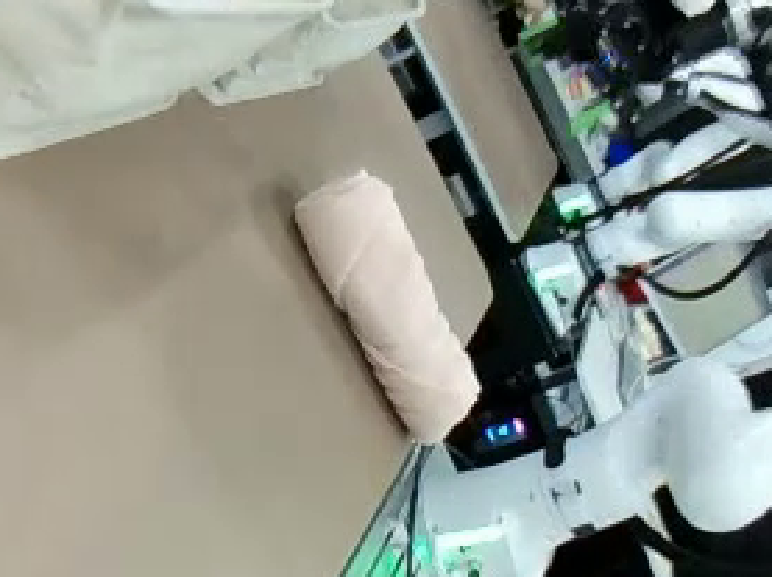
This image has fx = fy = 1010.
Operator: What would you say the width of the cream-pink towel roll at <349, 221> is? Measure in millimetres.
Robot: 69mm
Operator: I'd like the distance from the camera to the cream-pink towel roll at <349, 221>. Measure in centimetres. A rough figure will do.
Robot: 74cm
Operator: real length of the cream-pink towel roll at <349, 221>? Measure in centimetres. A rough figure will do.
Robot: 21cm
